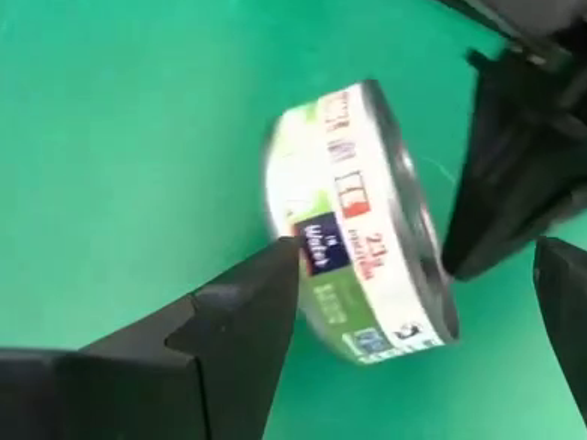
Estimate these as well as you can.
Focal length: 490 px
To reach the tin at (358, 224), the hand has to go left.
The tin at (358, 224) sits 12.5 cm from the camera.
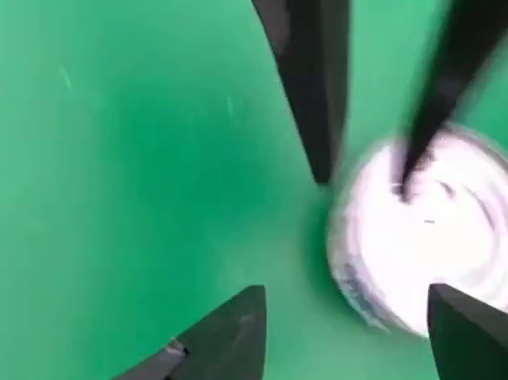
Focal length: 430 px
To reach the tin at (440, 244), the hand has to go right.
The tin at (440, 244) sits 16.5 cm from the camera.
